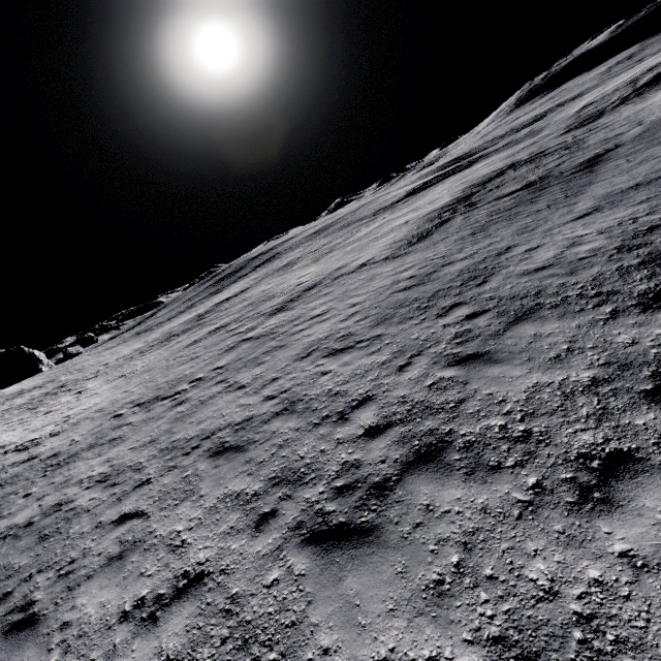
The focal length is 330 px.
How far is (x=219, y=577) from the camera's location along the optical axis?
15.5 feet

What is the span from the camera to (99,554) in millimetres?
6387

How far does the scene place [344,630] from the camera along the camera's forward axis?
11.5 ft

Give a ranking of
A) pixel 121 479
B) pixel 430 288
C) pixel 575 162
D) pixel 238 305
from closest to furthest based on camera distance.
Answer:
pixel 121 479 → pixel 430 288 → pixel 575 162 → pixel 238 305

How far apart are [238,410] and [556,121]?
148ft

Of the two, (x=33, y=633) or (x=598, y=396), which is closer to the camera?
(x=598, y=396)

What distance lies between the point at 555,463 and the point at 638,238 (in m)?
7.30

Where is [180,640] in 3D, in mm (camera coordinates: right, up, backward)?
(-1892, -3907, -4160)

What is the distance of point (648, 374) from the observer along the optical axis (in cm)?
458

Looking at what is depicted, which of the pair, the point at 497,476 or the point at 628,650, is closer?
the point at 628,650

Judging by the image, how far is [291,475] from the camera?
5.97 m

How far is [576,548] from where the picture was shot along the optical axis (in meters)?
3.23

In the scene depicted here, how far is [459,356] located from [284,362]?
613 centimetres

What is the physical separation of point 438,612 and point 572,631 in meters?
1.12

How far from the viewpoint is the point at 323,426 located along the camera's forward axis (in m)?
6.86

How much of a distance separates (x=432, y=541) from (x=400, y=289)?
9462 mm

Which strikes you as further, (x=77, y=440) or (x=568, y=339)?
(x=77, y=440)

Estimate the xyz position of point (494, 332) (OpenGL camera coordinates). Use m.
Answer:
(3.53, -0.03, -7.13)

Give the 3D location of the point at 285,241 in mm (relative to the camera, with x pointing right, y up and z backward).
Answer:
(-10000, 19885, -73562)

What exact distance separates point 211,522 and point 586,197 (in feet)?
51.7

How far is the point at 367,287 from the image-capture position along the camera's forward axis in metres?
14.8

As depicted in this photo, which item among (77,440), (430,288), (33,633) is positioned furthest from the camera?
(77,440)

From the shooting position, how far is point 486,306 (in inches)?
326
